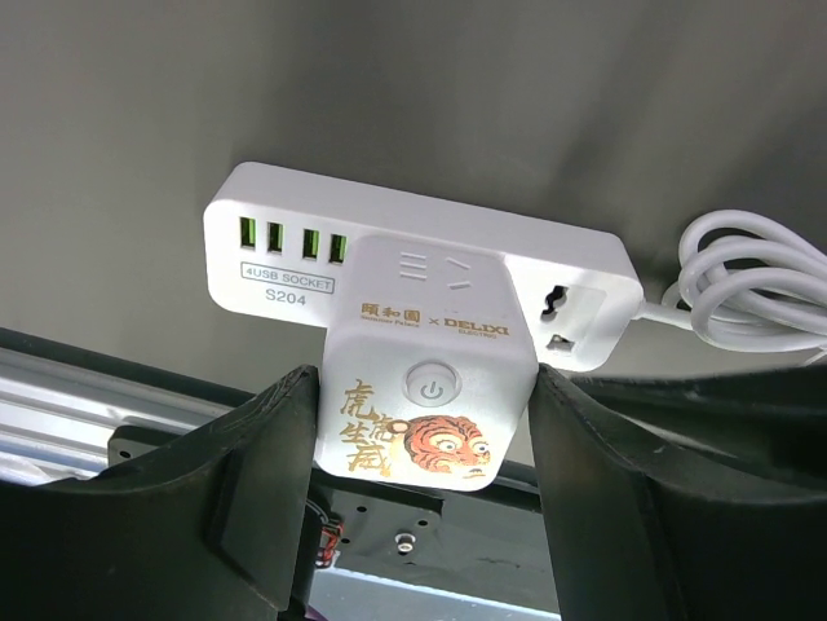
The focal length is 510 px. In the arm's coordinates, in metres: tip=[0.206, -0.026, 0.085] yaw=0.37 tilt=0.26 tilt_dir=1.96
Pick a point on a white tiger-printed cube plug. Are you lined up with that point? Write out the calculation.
White tiger-printed cube plug: at (429, 368)
Going straight down, the gripper lands at: (423, 376)
Gap right in the picture ≈ 0.002 m
Gap up in the picture ≈ 0.014 m
Picture right, in the arm's axes = (cos(yaw), sin(yaw)) = (cos(0.37), sin(0.37)) = (0.932, 0.362)
Picture up, in the arm's axes = (-sin(yaw), cos(yaw)) = (-0.362, 0.932)
Move = gap right × picture right + gap up × picture up = 0.002 × (0.932, 0.362) + 0.014 × (-0.362, 0.932) = (-0.003, 0.014) m
Target = tip + move = (0.206, -0.026) + (-0.003, 0.014) = (0.203, -0.012) m
Distance to move = √((-0.003)² + 0.014²) = 0.014 m
Lined up (within 0.02 m)? 0.014 < 0.02, so yes
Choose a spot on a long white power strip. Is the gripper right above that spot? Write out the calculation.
Long white power strip: at (279, 225)
Going straight down, the gripper lands at: (423, 376)
Gap right in the picture ≈ -0.050 m
Gap up in the picture ≈ 0.026 m
Picture right, in the arm's axes = (cos(yaw), sin(yaw)) = (cos(0.37), sin(0.37)) = (0.932, 0.362)
Picture up, in the arm's axes = (-sin(yaw), cos(yaw)) = (-0.362, 0.932)
Move = gap right × picture right + gap up × picture up = -0.050 × (0.932, 0.362) + 0.026 × (-0.362, 0.932) = (-0.056, 0.006) m
Target = tip + move = (0.206, -0.026) + (-0.056, 0.006) = (0.150, -0.020) m
Distance to move = √((-0.056)² + 0.006²) = 0.056 m
Lined up (within 0.02 m)? 0.056 ≥ 0.02, so no
